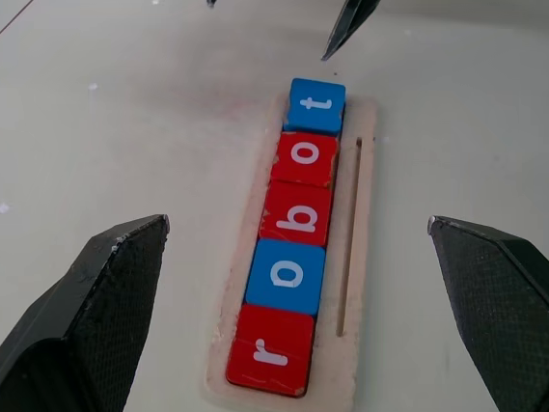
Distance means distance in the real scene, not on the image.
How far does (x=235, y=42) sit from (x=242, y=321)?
18.7 cm

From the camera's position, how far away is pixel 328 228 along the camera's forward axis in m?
0.182

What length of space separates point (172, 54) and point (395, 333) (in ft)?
0.707

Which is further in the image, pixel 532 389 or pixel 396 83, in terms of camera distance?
pixel 396 83

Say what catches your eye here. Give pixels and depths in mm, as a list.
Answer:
- wooden tray (362, 208): 188 mm

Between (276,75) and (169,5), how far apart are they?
10.9 centimetres

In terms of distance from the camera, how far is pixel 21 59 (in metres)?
0.252

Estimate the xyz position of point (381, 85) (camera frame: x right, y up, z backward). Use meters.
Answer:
(0.065, 0.074, -0.234)

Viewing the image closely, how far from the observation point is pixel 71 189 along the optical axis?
0.202 metres

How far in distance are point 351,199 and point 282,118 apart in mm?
64

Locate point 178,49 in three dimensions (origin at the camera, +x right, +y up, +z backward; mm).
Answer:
(-65, 106, -253)

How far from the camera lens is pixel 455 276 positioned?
92 mm

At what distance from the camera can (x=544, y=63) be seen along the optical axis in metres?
0.239

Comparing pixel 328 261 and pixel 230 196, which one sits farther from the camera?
pixel 230 196

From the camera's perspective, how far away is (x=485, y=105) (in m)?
0.223

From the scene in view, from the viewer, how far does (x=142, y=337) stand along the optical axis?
8.2 cm

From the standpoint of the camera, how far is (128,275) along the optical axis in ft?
0.248

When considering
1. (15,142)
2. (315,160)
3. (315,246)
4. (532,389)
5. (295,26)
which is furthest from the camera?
(295,26)
